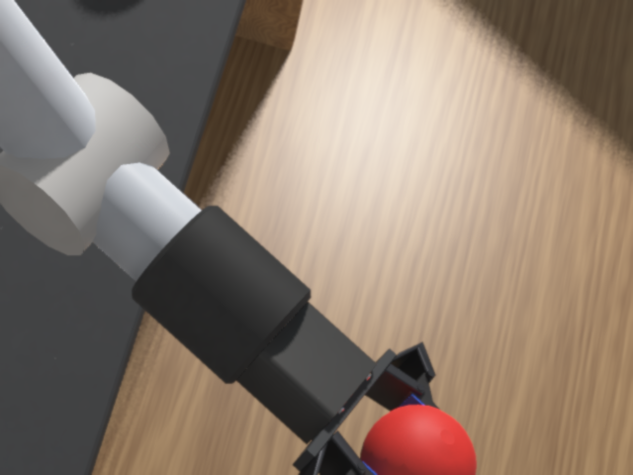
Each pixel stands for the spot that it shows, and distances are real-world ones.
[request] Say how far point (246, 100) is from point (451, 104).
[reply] Approx. 0.3m.
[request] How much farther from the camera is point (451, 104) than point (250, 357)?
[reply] Approx. 1.1m.
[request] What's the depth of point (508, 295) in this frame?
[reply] Approx. 1.8m.
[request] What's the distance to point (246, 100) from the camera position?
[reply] Approx. 1.9m.
